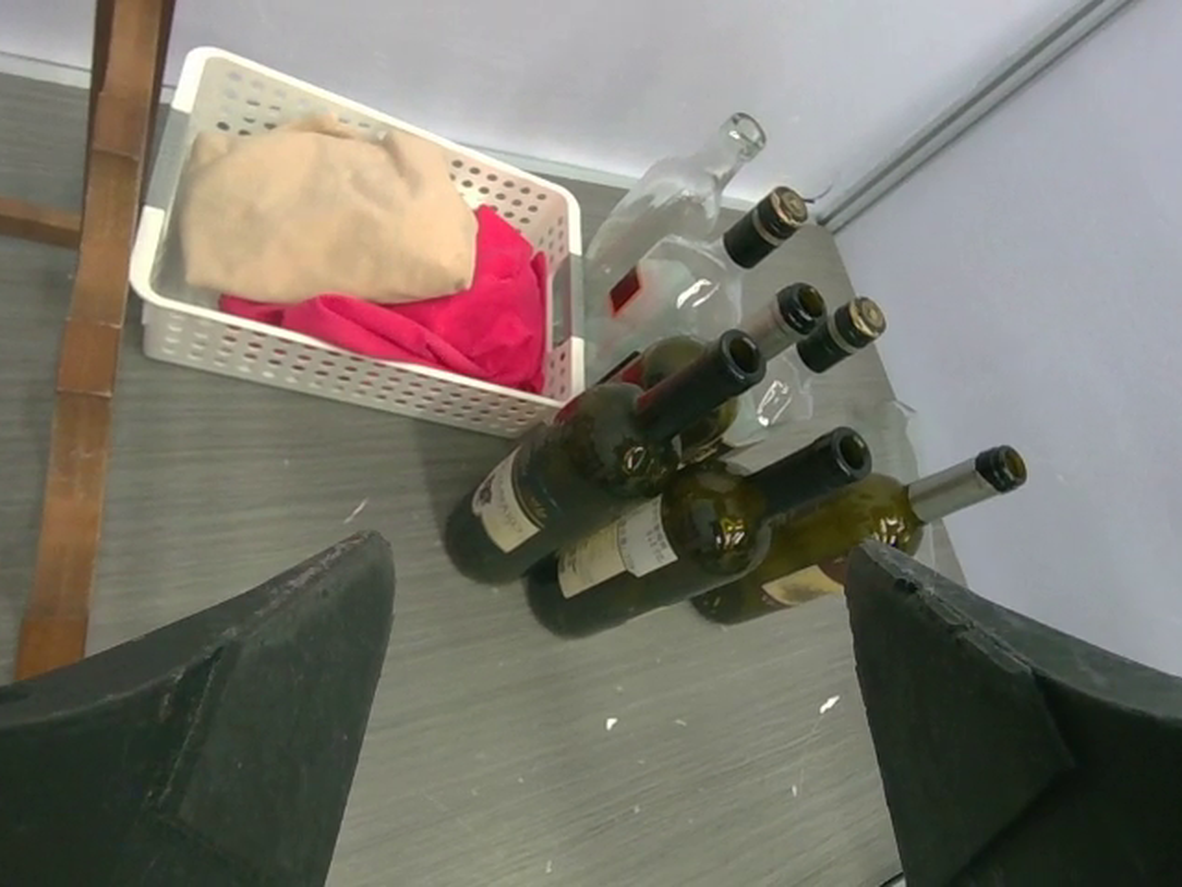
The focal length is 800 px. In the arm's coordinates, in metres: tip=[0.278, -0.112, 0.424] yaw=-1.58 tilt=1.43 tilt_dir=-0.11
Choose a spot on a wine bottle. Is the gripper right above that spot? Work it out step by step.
Wine bottle: pixel (593, 461)
Going straight down, the gripper lands at: (238, 787)
Offset right in the picture ~ 0.116 m
Offset up in the picture ~ 0.153 m
Picture right, in the arm's axes = (cos(yaw), sin(yaw)) = (cos(-1.58), sin(-1.58)) = (-0.009, -1.000)
Picture up, in the arm's axes = (-sin(yaw), cos(yaw)) = (1.000, -0.009)
Move = offset right * picture right + offset up * picture up = 0.116 * (-0.009, -1.000) + 0.153 * (1.000, -0.009) = (0.152, -0.117) m
Goal = tip + move = (0.278, -0.112) + (0.152, -0.117) = (0.430, -0.229) m
Length of the move = sqrt(0.152**2 + (-0.117)**2) = 0.192 m
Lined up (within 0.02 m)? 0.192 >= 0.02, so no
